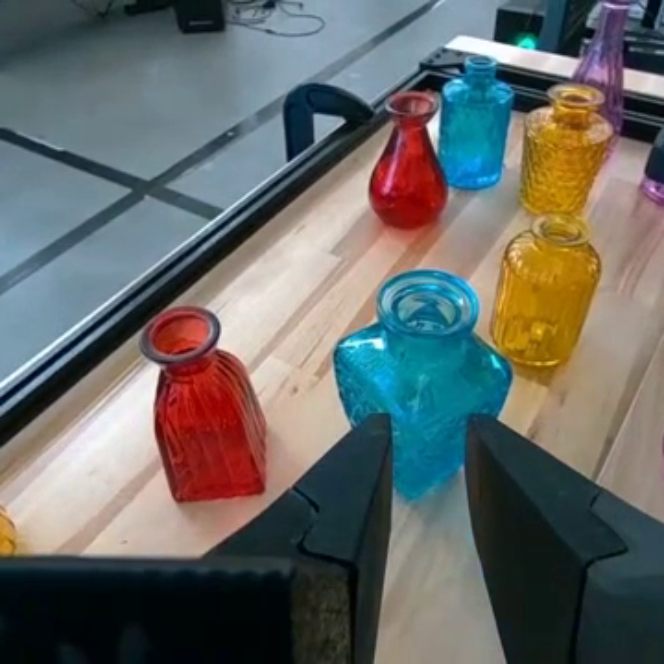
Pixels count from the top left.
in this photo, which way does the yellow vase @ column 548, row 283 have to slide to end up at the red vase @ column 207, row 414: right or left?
Left

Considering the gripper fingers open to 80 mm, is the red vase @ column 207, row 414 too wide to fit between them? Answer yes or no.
No

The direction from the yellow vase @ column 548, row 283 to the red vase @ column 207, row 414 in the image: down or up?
Down

